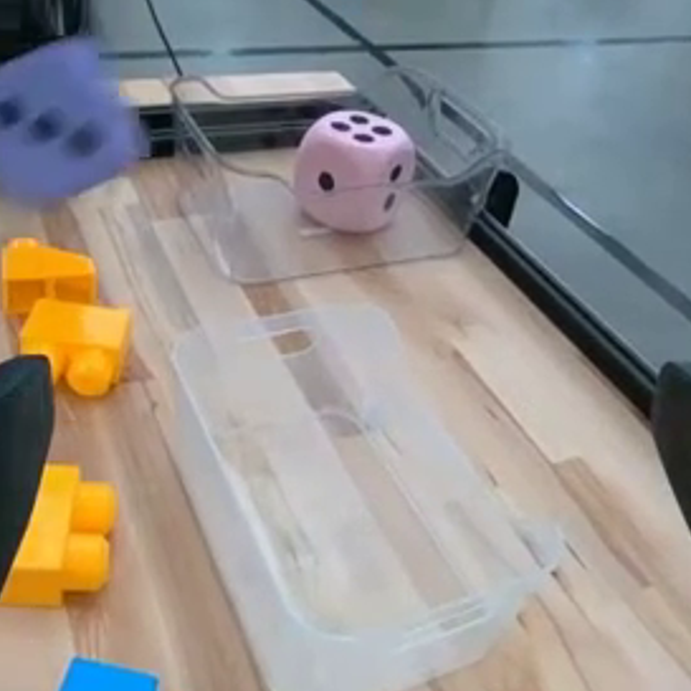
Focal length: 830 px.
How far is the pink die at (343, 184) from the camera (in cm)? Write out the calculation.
True size ≈ 10.4 cm
Edge pixels: (324, 224), (377, 118)
Size in the image = √((377 - 324)² + (224 - 118)²) = 119 px
Depth = focal length × true size / size in the image = 830 × 10.4 / 119 = 72.5 cm
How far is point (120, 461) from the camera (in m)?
0.484
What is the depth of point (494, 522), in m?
0.483
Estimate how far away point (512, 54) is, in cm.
388.3
